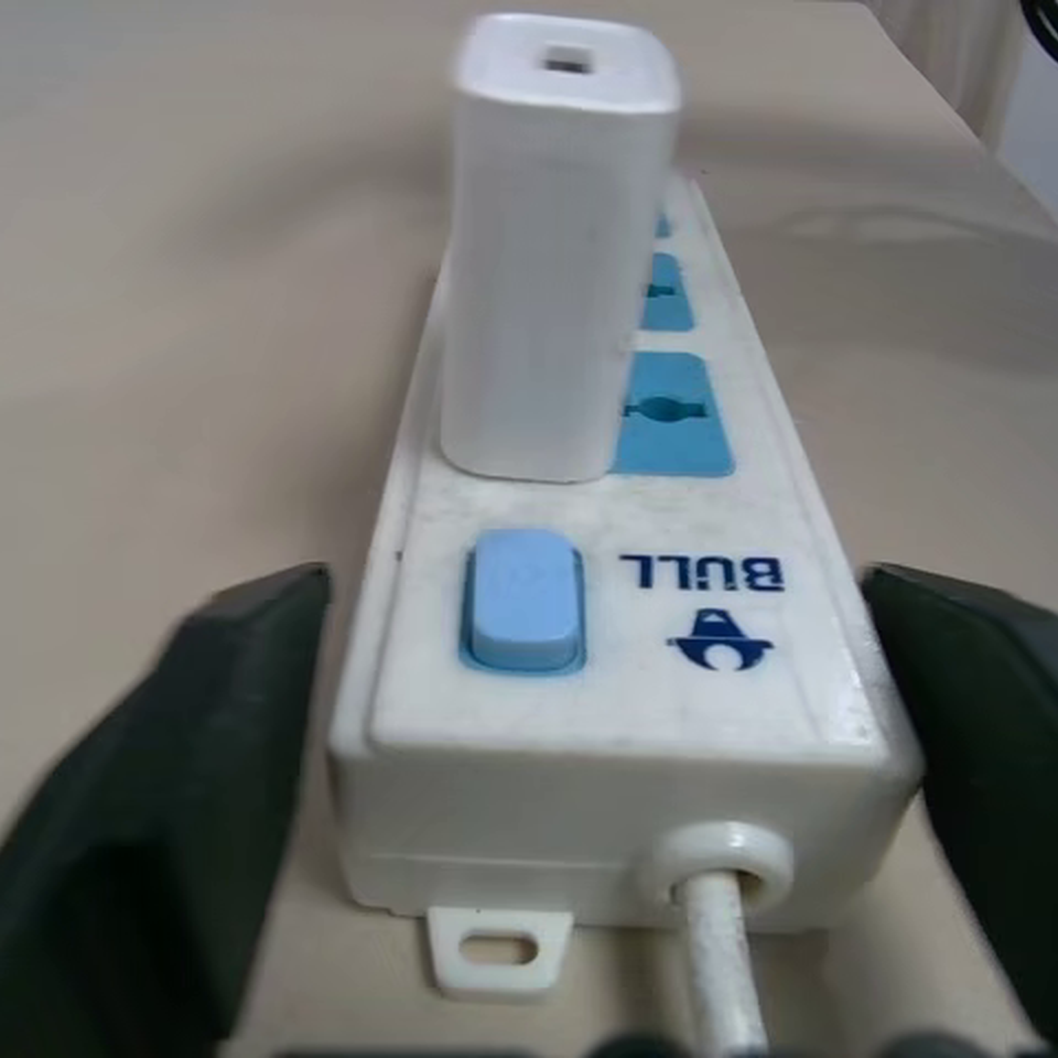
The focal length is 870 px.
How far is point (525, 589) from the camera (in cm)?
9.2
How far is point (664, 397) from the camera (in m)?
0.125
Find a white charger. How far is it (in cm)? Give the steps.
Location: (556, 241)
Opposite edges: (451, 242), (651, 256)
Size in the image = √((651 - 451)² + (256 - 242)²) = 200 px
Physical size ≈ 2.1 cm
Depth = focal length · physical size / size in the image = 870 · 2.1 / 200 = 9.1 cm
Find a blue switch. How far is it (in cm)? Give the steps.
Location: (525, 598)
Opposite edges: (463, 601), (583, 601)
Size in the image = 583 - 463 = 120 px
Physical size ≈ 1.3 cm
Depth = focal length · physical size / size in the image = 870 · 1.3 / 120 = 9.4 cm
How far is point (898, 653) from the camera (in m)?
0.093
